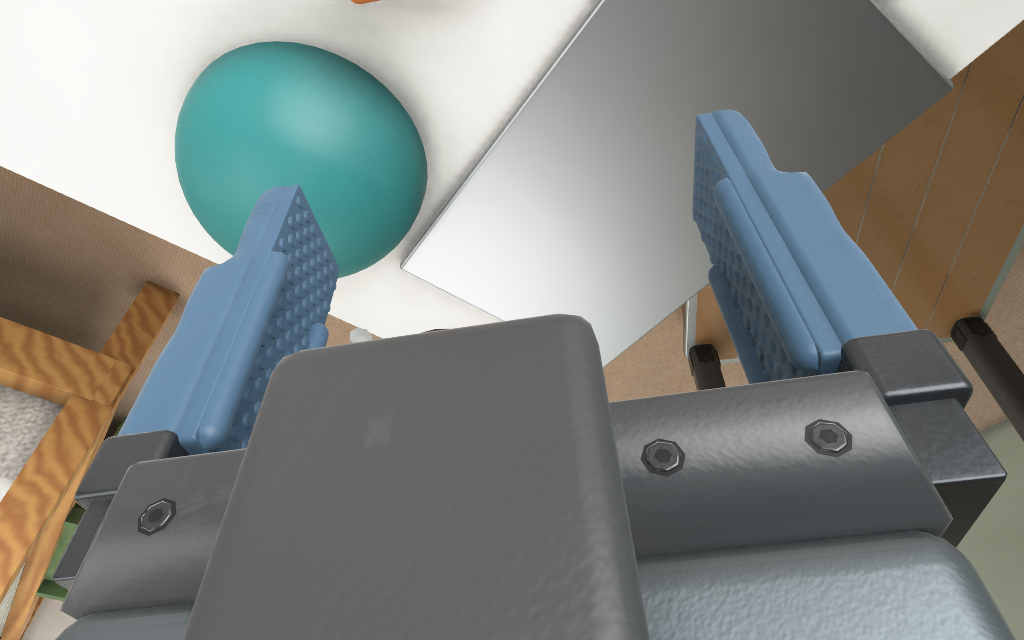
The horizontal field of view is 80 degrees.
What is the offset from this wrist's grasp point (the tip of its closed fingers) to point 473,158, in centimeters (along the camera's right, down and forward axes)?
(-1.5, -4.4, 12.8)

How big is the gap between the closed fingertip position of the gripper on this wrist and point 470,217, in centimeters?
14.6

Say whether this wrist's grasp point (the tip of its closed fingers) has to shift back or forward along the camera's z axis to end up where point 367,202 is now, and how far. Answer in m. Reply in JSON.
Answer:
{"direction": "forward", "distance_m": 0.097}

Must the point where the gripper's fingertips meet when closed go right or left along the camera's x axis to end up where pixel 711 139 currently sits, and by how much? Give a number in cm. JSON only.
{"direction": "right", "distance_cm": 4.5}

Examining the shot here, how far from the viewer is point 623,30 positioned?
237 millimetres

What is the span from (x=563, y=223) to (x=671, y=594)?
25.4cm

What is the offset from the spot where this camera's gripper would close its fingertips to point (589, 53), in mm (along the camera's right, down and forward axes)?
(33, -75, 88)

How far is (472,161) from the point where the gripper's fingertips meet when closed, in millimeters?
137

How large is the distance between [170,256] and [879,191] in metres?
1.363

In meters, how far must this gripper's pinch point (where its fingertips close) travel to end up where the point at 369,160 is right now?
0.112

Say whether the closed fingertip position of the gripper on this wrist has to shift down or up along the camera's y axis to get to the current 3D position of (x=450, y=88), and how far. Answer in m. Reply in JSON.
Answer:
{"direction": "up", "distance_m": 0.067}

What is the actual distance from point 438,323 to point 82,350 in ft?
3.730

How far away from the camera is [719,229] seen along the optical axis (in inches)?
5.17

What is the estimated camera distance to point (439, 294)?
1.127ft

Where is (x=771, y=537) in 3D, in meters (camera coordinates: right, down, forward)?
(0.025, 0.021, 0.060)

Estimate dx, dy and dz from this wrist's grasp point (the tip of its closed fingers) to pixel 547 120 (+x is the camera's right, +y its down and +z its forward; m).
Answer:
(0.018, -0.055, 0.108)

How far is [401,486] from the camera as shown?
0.046 meters

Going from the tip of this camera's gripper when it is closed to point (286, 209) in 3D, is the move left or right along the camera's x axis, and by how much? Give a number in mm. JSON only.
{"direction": "left", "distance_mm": 49}

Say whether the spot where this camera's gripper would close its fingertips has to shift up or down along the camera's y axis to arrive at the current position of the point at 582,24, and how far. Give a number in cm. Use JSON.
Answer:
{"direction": "up", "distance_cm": 8.3}

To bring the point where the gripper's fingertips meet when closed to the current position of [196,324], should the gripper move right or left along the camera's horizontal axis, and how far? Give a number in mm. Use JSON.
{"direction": "left", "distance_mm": 57}
